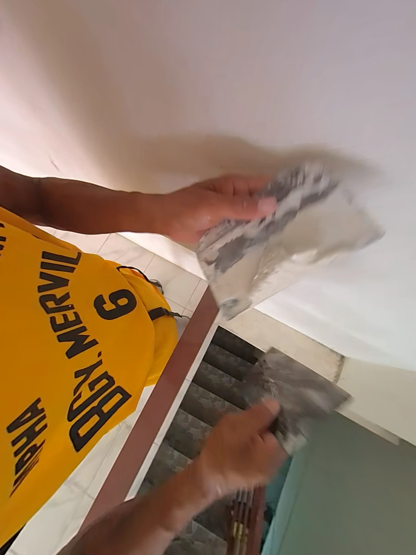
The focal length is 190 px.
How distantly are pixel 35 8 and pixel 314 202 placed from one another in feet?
1.115

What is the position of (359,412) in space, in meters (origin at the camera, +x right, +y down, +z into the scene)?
(0.824, 0.734, 1.042)

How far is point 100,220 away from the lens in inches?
10.77

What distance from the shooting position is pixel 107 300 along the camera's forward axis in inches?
13.75

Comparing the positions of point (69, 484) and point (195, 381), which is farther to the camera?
point (195, 381)

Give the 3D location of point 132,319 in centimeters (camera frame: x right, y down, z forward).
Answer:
(-14.6, 8.1, 37.1)

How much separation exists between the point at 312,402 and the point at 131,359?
0.279 m

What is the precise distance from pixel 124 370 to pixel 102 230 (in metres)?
0.230

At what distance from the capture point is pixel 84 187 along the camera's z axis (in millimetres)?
268

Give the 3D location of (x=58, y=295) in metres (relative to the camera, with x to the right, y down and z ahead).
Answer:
(-0.204, 0.025, 0.262)

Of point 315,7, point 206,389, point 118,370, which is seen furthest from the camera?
point 206,389

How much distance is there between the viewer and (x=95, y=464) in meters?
1.083

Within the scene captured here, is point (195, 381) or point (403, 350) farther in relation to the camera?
point (195, 381)

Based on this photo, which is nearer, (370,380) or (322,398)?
(322,398)

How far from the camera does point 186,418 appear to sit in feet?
7.213

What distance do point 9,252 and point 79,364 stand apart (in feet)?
0.486

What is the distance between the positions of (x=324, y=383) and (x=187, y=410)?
8.397 feet

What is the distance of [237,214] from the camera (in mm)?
182

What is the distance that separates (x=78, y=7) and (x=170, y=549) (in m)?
2.828

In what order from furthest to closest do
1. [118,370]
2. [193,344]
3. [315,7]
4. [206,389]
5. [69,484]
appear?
[206,389] → [69,484] → [193,344] → [118,370] → [315,7]

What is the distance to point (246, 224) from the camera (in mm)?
192

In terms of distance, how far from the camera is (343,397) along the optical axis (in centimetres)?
20.7

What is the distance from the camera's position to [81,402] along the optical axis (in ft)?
0.796
